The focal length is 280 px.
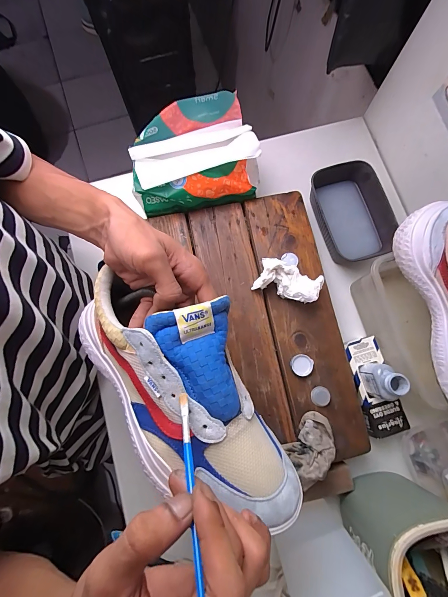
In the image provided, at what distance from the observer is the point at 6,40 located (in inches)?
59.99

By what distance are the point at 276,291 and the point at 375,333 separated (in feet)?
0.555

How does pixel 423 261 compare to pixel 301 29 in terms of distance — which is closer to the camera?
pixel 423 261

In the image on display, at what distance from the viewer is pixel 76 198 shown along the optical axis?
11.53 inches

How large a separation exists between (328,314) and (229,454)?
28.0 centimetres

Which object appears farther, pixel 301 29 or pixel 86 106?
pixel 86 106

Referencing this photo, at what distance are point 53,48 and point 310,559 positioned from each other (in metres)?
2.499

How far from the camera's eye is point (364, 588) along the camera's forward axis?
10.17 inches

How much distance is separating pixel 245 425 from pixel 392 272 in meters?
0.375

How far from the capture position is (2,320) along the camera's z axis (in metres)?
0.255

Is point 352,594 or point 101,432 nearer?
point 352,594

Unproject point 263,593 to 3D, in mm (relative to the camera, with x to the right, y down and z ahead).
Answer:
(56, 412, 395)

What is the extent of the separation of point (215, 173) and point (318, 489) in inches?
18.54

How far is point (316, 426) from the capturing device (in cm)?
38.5

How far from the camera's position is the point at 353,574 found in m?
0.276

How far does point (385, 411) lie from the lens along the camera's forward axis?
415mm

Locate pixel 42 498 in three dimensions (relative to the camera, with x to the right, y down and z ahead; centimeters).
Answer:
(-60.1, 66.0, 93.4)

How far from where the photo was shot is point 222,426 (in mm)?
233

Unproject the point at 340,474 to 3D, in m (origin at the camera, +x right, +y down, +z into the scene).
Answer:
(0.160, 0.243, 0.390)

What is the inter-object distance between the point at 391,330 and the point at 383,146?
35.1 cm

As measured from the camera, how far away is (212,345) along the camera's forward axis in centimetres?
23.7

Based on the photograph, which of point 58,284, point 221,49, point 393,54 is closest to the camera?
point 58,284

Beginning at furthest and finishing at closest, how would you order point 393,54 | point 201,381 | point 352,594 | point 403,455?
point 393,54 → point 403,455 → point 352,594 → point 201,381
